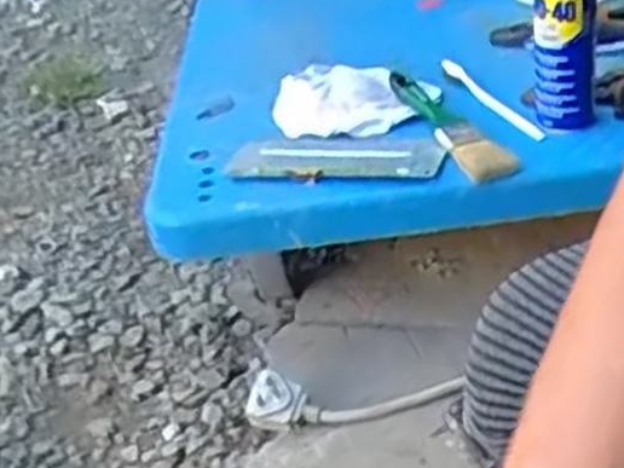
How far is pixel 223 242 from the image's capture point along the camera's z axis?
797 mm

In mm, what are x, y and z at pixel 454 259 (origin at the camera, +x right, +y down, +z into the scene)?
(146, 26, 983)

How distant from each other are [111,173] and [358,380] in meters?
0.53

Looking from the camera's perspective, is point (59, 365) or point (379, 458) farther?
point (59, 365)

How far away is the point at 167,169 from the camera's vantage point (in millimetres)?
875

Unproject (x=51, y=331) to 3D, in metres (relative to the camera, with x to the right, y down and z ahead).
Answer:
(-0.245, 0.096, 0.971)

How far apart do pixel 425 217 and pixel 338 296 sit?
20.4 centimetres

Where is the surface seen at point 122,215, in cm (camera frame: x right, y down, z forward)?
(-21.1, -1.9, 115.5)

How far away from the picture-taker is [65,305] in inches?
39.64

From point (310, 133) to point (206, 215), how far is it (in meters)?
0.13

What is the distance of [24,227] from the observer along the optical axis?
44.89 inches

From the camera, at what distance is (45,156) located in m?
1.28

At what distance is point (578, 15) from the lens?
767mm

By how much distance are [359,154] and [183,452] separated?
28.9cm

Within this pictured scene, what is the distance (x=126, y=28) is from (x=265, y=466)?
1.04 m

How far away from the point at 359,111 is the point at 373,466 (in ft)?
1.04

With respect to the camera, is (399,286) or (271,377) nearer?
(271,377)

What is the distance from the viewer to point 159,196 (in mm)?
832

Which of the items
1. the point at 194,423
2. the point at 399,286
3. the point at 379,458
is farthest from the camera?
the point at 399,286

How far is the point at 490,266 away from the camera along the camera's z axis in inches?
38.32

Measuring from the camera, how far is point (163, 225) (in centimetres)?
80.1

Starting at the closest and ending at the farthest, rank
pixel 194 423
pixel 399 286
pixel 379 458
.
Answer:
pixel 379 458
pixel 194 423
pixel 399 286
